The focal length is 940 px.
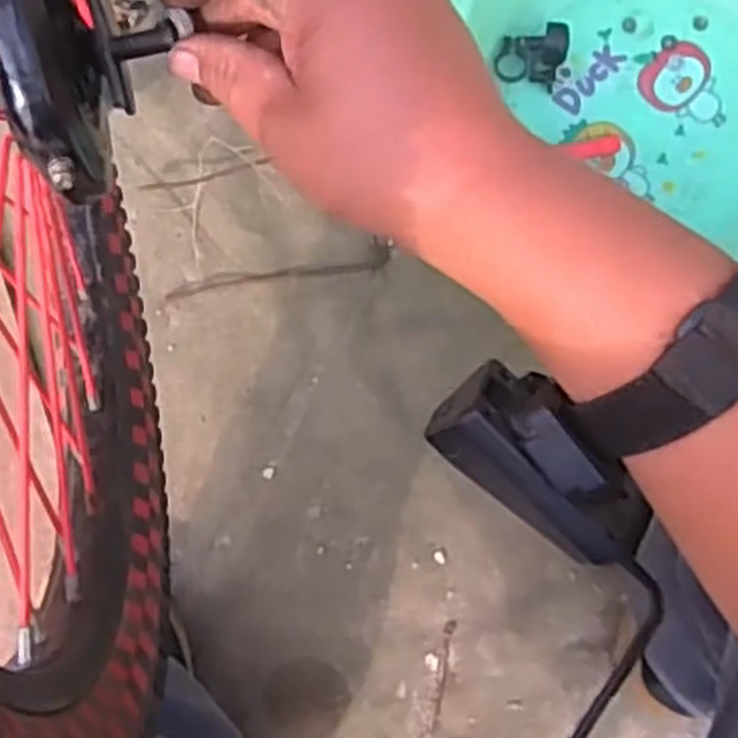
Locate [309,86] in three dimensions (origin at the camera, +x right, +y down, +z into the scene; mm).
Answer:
(-19, -87, 281)

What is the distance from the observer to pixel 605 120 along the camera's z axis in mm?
766

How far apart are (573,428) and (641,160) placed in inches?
20.62

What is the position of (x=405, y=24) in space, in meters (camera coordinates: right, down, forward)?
(0.010, -0.104, 0.278)

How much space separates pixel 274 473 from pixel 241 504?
3.6 cm

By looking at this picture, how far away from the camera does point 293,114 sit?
0.287 metres

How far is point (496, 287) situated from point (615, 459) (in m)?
0.065

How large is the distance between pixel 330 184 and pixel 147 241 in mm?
472

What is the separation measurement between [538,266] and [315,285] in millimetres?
478

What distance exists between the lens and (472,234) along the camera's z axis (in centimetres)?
28.4

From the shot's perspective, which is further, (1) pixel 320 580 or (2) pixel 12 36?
(1) pixel 320 580

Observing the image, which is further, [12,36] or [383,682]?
[383,682]

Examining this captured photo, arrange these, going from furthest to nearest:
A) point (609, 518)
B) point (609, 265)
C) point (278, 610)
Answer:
1. point (278, 610)
2. point (609, 518)
3. point (609, 265)

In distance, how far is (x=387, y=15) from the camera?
0.276 meters

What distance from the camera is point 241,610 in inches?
29.53

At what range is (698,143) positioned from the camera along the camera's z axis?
76.8 cm

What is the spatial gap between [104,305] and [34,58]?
0.240 metres

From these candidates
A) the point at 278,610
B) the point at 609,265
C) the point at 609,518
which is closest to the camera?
the point at 609,265

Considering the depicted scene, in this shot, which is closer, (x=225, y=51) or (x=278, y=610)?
(x=225, y=51)

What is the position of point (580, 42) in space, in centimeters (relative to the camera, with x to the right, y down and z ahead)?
(16.8, -26.6, 75.7)

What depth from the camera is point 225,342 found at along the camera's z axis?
0.745 m

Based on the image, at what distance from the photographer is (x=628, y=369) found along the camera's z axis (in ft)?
0.901

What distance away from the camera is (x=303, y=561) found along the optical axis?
0.754 m
